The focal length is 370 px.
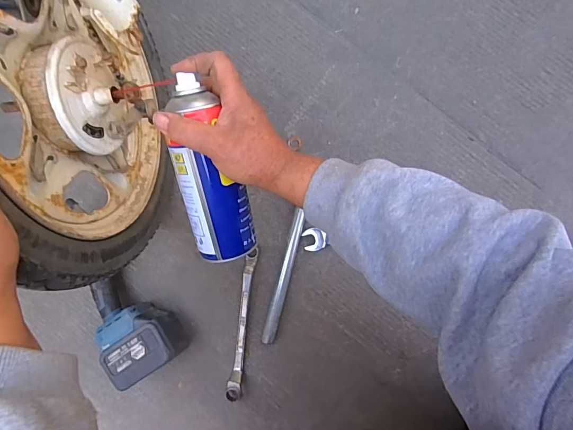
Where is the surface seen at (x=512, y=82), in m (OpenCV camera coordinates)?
(0.359, -0.210, 0.593)

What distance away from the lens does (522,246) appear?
24.7 cm

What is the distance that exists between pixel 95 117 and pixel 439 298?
15.68 inches

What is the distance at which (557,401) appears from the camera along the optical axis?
18.8cm

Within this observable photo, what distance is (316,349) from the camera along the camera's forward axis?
24.07 inches

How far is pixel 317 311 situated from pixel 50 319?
474 millimetres

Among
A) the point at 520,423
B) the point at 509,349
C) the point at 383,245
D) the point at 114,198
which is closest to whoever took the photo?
the point at 520,423

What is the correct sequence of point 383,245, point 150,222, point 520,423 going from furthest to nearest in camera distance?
1. point 150,222
2. point 383,245
3. point 520,423

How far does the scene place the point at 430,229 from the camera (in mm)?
271

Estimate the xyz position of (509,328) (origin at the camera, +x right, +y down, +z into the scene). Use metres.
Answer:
(0.132, 0.067, 0.222)

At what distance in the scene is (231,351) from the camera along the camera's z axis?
62.1 centimetres

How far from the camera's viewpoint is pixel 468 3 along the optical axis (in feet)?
1.966

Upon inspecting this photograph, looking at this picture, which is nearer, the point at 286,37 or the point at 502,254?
the point at 502,254

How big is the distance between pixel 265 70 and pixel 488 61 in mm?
358

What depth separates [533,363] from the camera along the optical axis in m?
0.196

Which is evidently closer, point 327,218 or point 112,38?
point 327,218

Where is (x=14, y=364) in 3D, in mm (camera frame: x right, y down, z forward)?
(-186, 102, 255)

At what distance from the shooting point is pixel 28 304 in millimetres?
668

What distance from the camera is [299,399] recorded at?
0.610 metres

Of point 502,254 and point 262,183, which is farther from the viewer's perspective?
point 262,183

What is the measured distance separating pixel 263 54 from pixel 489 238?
505 millimetres

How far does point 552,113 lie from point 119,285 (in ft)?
2.453

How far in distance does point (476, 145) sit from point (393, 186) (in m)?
0.389
